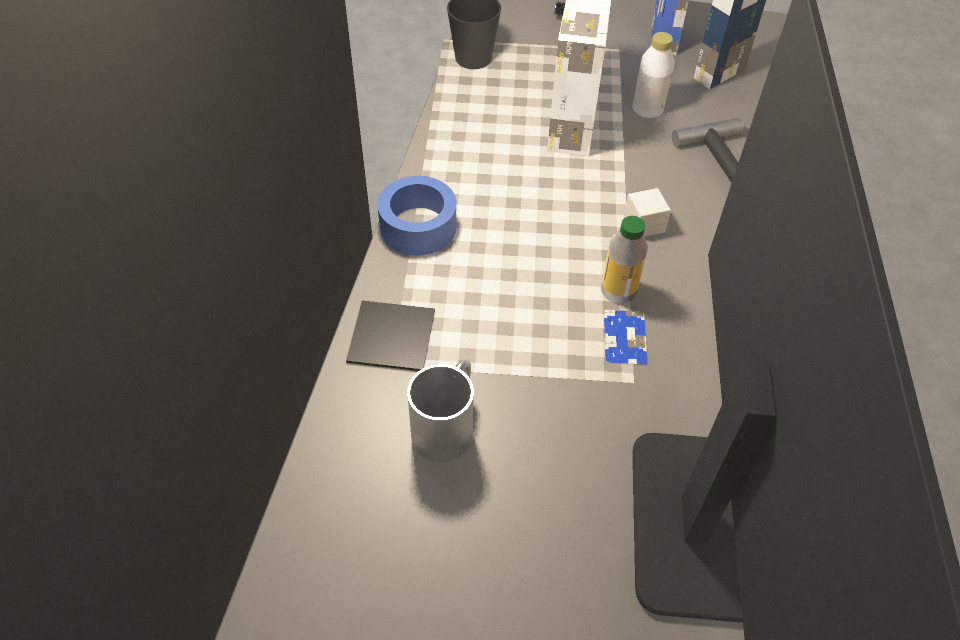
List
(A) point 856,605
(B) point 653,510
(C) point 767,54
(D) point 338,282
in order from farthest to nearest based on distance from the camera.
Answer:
(D) point 338,282, (C) point 767,54, (B) point 653,510, (A) point 856,605

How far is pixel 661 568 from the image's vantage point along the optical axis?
0.965 metres

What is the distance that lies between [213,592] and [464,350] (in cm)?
85.6

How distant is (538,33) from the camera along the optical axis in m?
1.574

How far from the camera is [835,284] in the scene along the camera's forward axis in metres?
0.654

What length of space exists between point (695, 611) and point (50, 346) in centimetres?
77.6

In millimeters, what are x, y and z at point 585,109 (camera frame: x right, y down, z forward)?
(156, -311, 1310)

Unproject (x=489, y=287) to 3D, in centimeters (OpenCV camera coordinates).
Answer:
(1.3, -4.5, 121.5)

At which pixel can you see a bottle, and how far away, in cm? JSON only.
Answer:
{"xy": [625, 261], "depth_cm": 113.5}

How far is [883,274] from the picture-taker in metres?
0.584

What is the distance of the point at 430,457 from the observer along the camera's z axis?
3.432 feet

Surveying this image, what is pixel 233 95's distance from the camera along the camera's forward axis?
4.518 feet

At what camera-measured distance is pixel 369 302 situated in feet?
3.903

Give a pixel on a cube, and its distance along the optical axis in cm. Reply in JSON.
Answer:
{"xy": [649, 210], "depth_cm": 124.5}

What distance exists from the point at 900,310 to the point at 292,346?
1.629 m

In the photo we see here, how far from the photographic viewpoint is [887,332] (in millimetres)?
556

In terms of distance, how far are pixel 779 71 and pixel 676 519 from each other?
49.1 centimetres

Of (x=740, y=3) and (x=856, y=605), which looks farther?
(x=740, y=3)

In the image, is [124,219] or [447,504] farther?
[124,219]
